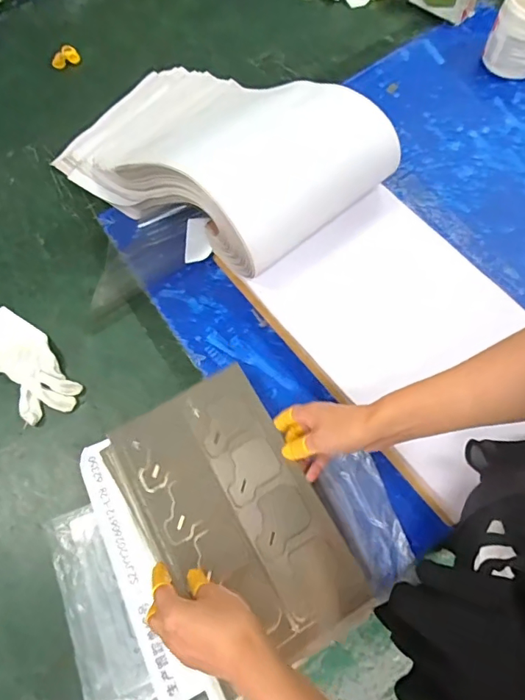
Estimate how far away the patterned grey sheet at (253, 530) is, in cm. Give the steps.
Endpoints: (160, 405), (310, 653)
True size: about 32.1 cm
Size in the image = sqrt((310 - 160)^2 + (653 - 405)^2) = 290 px
Focal length: about 480 px
Depth = focal length * true size / size in the image = 480 * 32.1 / 290 = 53.1 cm
